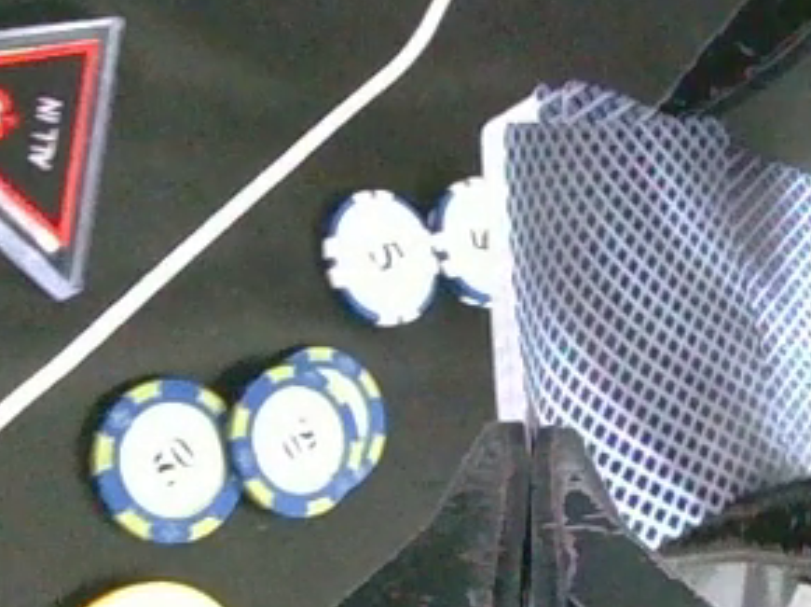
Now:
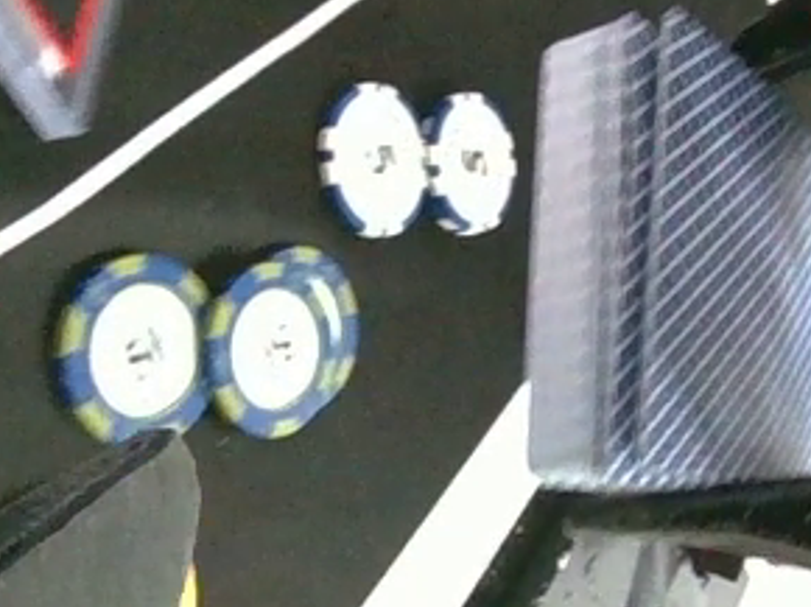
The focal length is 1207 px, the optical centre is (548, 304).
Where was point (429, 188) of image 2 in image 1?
[440, 273]
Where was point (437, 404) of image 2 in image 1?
hidden
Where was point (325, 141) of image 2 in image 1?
[327, 250]
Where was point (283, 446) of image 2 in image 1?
[322, 522]
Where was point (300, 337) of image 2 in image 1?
[322, 425]
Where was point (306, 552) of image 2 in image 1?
out of view
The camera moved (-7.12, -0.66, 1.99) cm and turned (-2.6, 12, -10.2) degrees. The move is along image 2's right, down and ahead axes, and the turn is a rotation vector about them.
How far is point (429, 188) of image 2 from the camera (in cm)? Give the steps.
Same point in image 1: (440, 273)
Lens distortion: small
Corrected for the turn = (440, 273) rotated by (2.6, -12, 10.2) degrees = (190, 173)
Shift in x = 190 - 429 = -239 px
Pixels from centre = 190 - 548 = -358 px
Depth = (focal length · move right - pixels from centre · move ahead) / shift = (1207 · (-7.12) - (-358) · 1.99) / (-239) = (-8593.84 - (-712.42)) / (-239) = -7881.42 / (-239) = 33.0 cm
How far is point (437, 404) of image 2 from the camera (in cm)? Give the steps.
Same point in image 1: hidden, so can't triangulate
Estimated depth ≈ 34.0 cm
